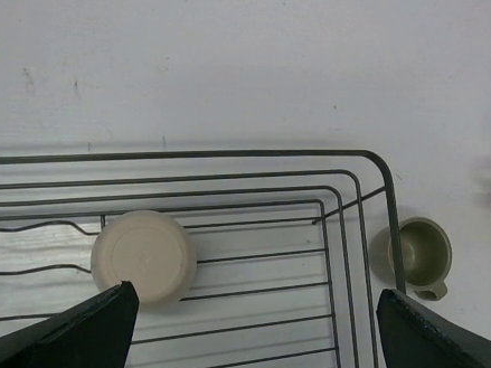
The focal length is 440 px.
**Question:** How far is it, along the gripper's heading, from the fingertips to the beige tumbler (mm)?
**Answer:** 75 mm.

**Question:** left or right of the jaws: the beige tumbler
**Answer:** Left.

